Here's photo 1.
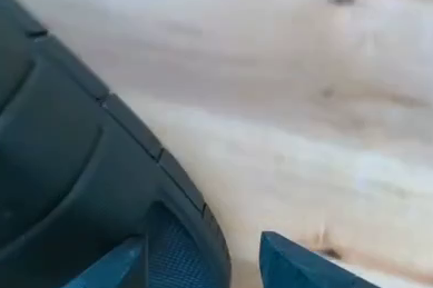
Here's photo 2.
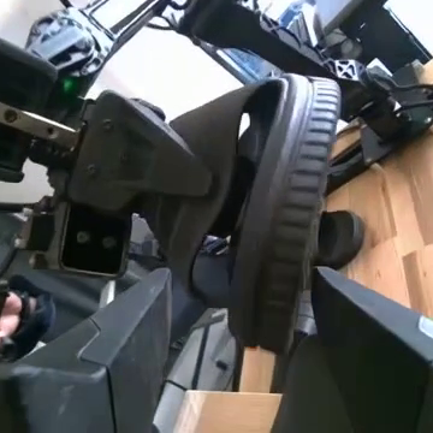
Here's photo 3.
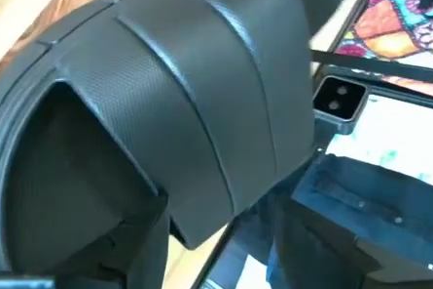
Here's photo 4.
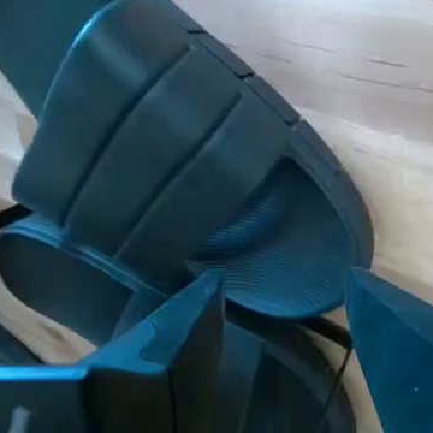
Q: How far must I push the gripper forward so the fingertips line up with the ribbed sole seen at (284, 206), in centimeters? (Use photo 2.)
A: 1.8 cm
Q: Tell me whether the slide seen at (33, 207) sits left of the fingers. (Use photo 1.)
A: Yes
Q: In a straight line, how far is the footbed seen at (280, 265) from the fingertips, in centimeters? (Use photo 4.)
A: 5.7 cm
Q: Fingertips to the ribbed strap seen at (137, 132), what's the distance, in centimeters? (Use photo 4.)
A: 7.4 cm
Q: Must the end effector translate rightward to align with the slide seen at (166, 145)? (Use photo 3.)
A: No
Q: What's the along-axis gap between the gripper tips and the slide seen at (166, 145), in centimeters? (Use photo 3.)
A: 0.7 cm
